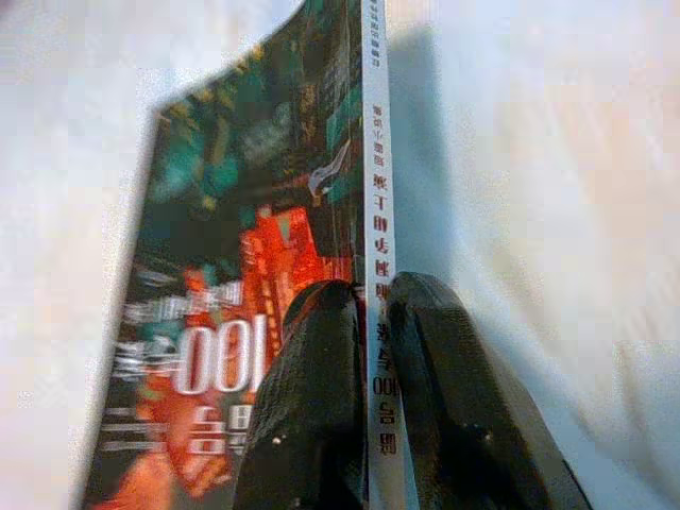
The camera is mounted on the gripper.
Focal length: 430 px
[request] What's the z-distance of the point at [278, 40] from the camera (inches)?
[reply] Estimated at 7.6 inches.
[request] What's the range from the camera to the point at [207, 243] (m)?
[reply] I'd estimate 0.179 meters.
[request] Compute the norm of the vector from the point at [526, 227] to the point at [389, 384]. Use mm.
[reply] Close to 68 millimeters.
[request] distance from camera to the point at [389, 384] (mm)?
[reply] It's roughly 89 millimeters from the lens.
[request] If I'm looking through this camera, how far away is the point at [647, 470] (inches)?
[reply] That's 3.8 inches.
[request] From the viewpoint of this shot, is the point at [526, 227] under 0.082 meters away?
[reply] no
